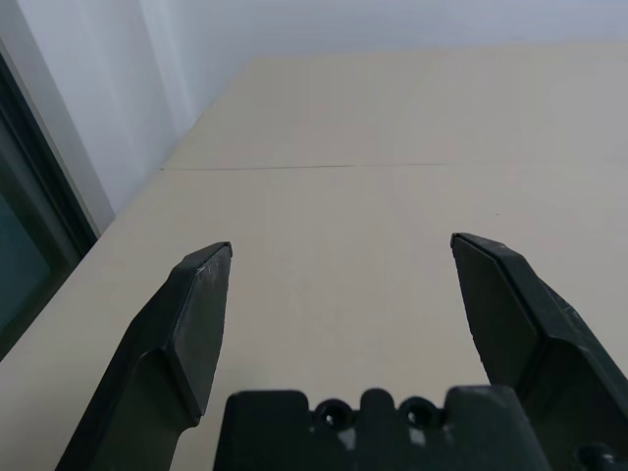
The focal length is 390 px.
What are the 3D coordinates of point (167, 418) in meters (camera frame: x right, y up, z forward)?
(-0.032, -0.039, 0.083)

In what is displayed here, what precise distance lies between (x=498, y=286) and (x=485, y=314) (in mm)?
11

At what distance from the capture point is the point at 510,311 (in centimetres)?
8.7

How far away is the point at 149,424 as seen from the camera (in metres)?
0.076

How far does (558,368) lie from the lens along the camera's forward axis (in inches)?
2.93

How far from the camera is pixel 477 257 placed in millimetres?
104

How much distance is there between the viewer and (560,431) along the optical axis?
74 millimetres

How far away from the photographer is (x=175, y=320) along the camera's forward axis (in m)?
0.082

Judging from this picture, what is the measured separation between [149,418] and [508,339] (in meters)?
0.078

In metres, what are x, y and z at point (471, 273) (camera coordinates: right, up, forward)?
(0.044, -0.010, 0.108)

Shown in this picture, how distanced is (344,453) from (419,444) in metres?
0.011

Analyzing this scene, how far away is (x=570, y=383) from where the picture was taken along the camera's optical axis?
7.2cm

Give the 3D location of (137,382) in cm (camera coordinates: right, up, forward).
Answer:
(-3.3, -2.7, 7.3)

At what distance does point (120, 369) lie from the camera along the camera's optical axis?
2.84 inches

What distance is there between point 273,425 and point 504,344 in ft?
0.191

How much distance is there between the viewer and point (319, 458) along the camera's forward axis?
5.5cm
